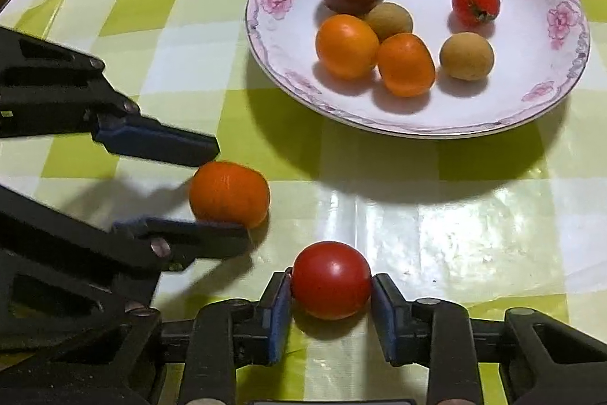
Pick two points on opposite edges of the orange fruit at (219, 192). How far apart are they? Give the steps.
Real span ≈ 3.5 cm
Edges: (188, 186), (270, 202)
Apparent span = √((270 - 188)² + (202 - 186)²) = 84 px
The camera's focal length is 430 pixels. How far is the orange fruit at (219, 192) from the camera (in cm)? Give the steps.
Depth = focal length × real span / apparent span = 430 × 3.5 / 84 = 17.9 cm
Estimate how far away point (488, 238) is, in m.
0.175
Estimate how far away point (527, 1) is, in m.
0.218
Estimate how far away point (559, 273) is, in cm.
16.3
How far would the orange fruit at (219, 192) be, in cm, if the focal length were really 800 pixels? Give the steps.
Depth = focal length × real span / apparent span = 800 × 3.5 / 84 = 33.3 cm
